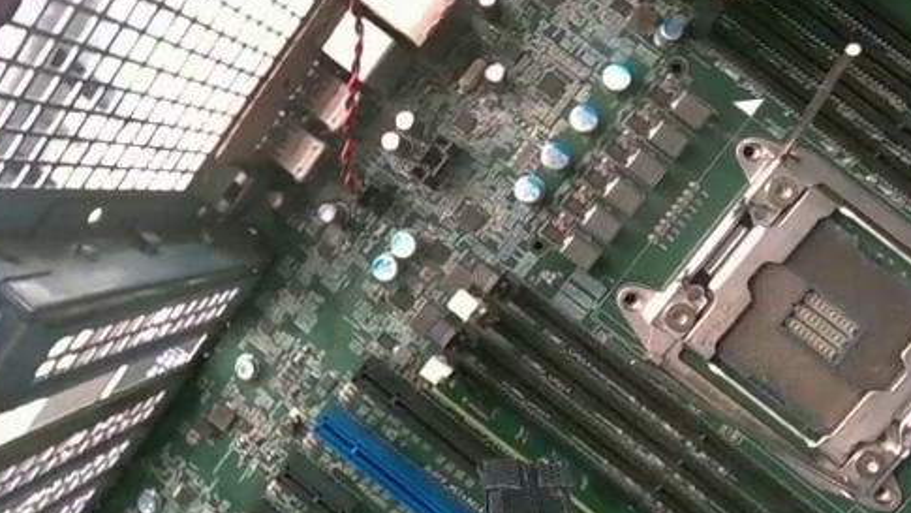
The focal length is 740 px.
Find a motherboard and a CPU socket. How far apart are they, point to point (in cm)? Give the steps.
Motherboard: pixel (782, 342), depth ≈ 21.7 cm
CPU socket: pixel (836, 331), depth ≈ 21.7 cm
Gap in the image plane ≈ 1.7 cm
Depth gap = 21.7 - 21.7 = 0.0 cm
Straight-line distance = sqrt(gap in the image plane^2 + depth gap^2) = sqrt(1.7^2 + 0.0^2) = 1.7 cm
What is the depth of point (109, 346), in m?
0.168
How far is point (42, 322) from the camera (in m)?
0.134
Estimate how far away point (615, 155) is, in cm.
22.1
